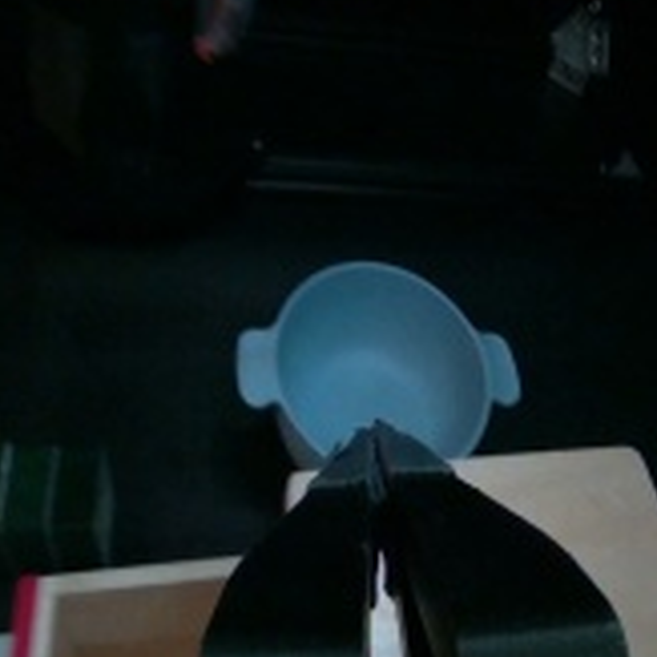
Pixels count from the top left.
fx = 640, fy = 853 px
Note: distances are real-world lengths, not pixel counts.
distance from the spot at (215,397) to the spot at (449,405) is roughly 139mm
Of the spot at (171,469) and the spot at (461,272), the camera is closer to the spot at (171,469).
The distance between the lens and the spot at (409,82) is 574mm.
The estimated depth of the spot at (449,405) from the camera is 361mm.
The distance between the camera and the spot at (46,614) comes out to 210mm.
